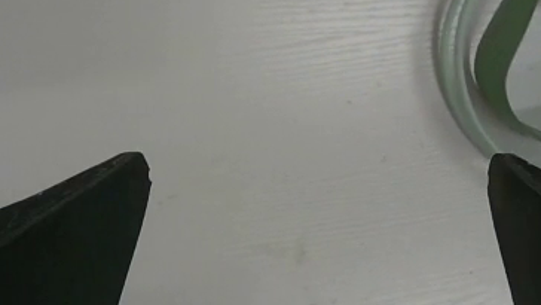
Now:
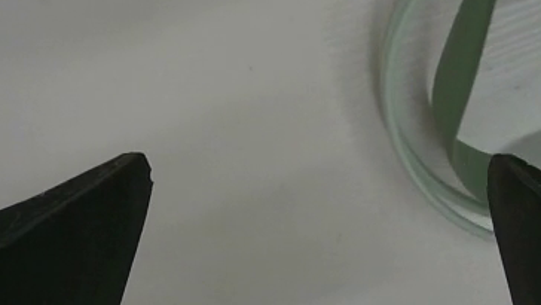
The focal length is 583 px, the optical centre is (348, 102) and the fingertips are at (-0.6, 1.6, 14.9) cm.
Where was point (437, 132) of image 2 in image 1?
[479, 88]
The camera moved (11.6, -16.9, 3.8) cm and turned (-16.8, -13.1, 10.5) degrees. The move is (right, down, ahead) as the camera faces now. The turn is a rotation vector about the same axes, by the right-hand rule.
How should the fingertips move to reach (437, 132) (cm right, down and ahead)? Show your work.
Same point in image 1: (479, 88)
Lens distortion: small
Corrected for the turn = (479, 88) rotated by (16.8, 13.1, -10.5) degrees = (620, -140)
Parallax in y = -140 − 132 = -272 px
Pixels from centre = -140 − 102 = -242 px
Depth = (focal length × move down − pixels from centre × move ahead) / parallax = (583 × (-16.9) − (-242) × 3.8) / (-272) = (-9852.7 − (-919.6)) / (-272) = -8933.1 / (-272) = 32.8 cm
Right of the camera = (x − centre x) × depth / focal length = (437 − 348) × 32.8 / 583 = 5.0 cm
Down from the camera = (y − centre y) × depth / focal length = (132 − 102) × 32.8 / 583 = 1.7 cm
Offset = (right, down, depth) − fingertips = (5.0, 1.7, 32.8) − (-0.6, 1.6, 14.9) = (5.6, 0.1, 17.9) cm
Between the fingers? no
